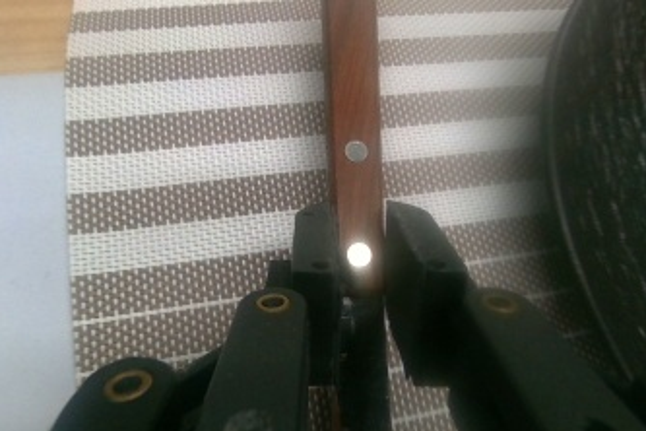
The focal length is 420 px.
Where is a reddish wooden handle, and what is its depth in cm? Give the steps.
Location: (352, 43)
Edges: (328, 148), (378, 146)
Apparent size = √((378 - 328)² + (148 - 146)²) = 50 px
True size ≈ 1.2 cm
Distance = focal length · true size / apparent size = 420 · 1.2 / 50 = 10.1 cm
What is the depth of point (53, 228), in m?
0.113
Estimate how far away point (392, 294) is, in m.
0.093
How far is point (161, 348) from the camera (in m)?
0.109
